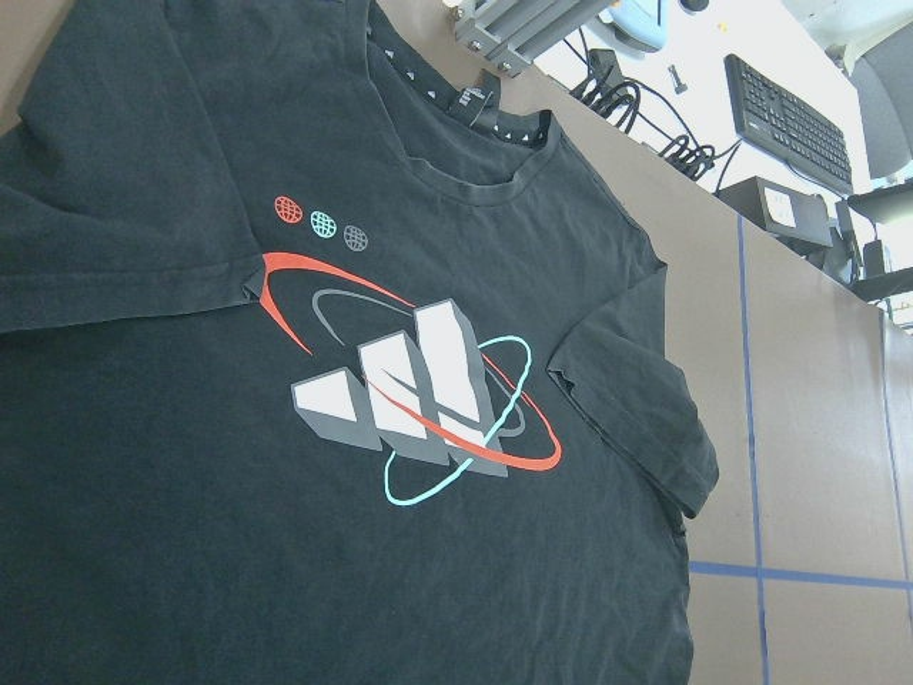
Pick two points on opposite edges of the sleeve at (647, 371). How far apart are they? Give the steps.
Actual size ≈ 15.9 cm
Edge pixels: (598, 308), (715, 457)
Apparent size = sqrt((715 - 598)^2 + (457 - 308)^2) = 189 px
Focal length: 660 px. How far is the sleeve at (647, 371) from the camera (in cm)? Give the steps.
Depth = focal length * actual size / apparent size = 660 * 15.9 / 189 = 55.5 cm
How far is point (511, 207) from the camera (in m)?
0.52
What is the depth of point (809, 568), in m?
0.72
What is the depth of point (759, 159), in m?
1.10
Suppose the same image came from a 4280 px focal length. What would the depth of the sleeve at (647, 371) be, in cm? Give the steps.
Depth = focal length * actual size / apparent size = 4280 * 15.9 / 189 = 360.1 cm
